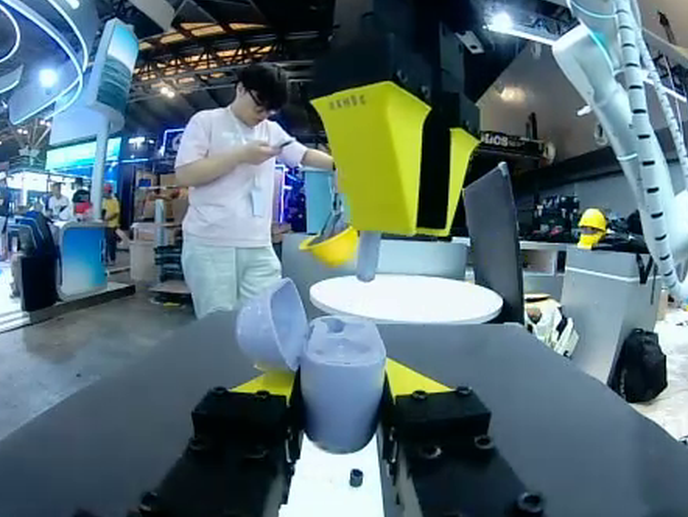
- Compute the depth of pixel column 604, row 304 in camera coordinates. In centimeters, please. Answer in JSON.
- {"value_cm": 144.3}
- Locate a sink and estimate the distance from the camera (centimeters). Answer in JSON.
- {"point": null, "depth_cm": null}
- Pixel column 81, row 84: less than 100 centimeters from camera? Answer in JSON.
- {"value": false}
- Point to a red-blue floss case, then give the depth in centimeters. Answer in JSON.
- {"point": null, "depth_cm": null}
